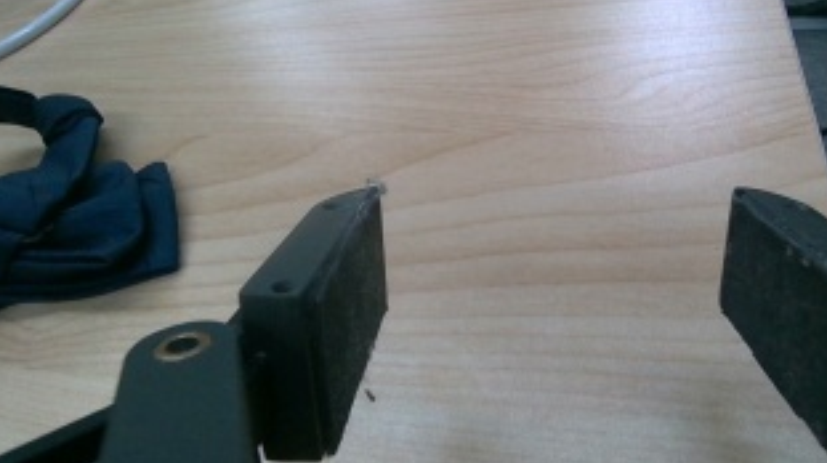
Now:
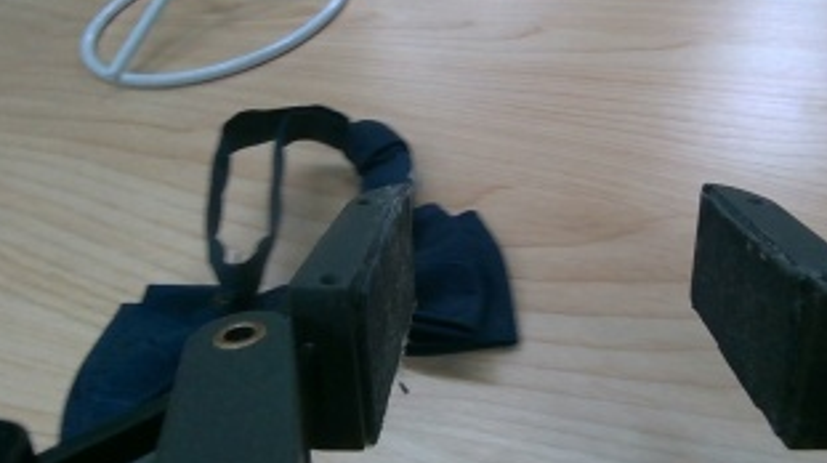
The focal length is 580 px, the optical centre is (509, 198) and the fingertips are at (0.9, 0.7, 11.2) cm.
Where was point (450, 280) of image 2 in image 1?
[110, 223]
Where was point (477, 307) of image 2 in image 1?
[131, 242]
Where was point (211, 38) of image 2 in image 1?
out of view
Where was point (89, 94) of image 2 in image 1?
out of view
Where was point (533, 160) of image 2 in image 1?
[232, 109]
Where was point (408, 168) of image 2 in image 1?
[99, 135]
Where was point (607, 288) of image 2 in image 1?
[272, 208]
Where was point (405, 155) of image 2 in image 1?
[94, 122]
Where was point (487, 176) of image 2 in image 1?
[187, 131]
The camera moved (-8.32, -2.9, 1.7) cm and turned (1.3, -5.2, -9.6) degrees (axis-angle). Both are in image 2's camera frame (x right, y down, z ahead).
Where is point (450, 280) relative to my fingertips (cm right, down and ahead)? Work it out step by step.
Same point in image 1: (110, 223)
Lens distortion: small
Without the rotation = (110, 223) rotated by (-1.3, 5.2, 9.6) degrees = (183, 175)
Shift in x = 183 − 450 = -267 px
Pixels from centre = 183 − 509 = -326 px
Depth = (focal length × move right − pixels from centre × move ahead) ÷ shift = (580 × (-8.32) − (-326) × 1.7) ÷ (-267) = (-4825.6 − (-554.2)) ÷ (-267) = -4271.4 ÷ (-267) = 16.0 cm
Right of the camera = (x − centre x) × depth ÷ focal length = (450 − 509) × 16.0 ÷ 580 = -1.6 cm
Down from the camera = (y − centre y) × depth ÷ focal length = (280 − 198) × 16.0 ÷ 580 = 2.3 cm
From the fingertips = (right, down, depth) − fingertips = (-1.6, 2.3, 16.0) − (0.9, 0.7, 11.2) = (-2.5, 1.6, 4.8) cm
Is that point where the fingertips would close? no
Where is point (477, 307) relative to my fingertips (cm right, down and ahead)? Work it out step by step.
Same point in image 1: (131, 242)
Lens distortion: small
Without the rotation = (131, 242) rotated by (-1.3, 5.2, 9.6) degrees = (199, 196)
Shift in x = 199 − 477 = -278 px
Pixels from centre = 199 − 509 = -310 px
Depth = (focal length × move right − pixels from centre × move ahead) ÷ shift = (580 × (-8.32) − (-310) × 1.7) ÷ (-278) = (-4825.6 − (-527)) ÷ (-278) = -4298.6 ÷ (-278) = 15.5 cm
Right of the camera = (x − centre x) × depth ÷ focal length = (477 − 509) × 15.5 ÷ 580 = -0.9 cm
Down from the camera = (y − centre y) × depth ÷ focal length = (307 − 198) × 15.5 ÷ 580 = 2.9 cm
From the fingertips = (right, down, depth) − fingertips = (-0.9, 2.9, 15.5) − (0.9, 0.7, 11.2) = (-1.8, 2.2, 4.3) cm
Is that point where the fingertips would close? no
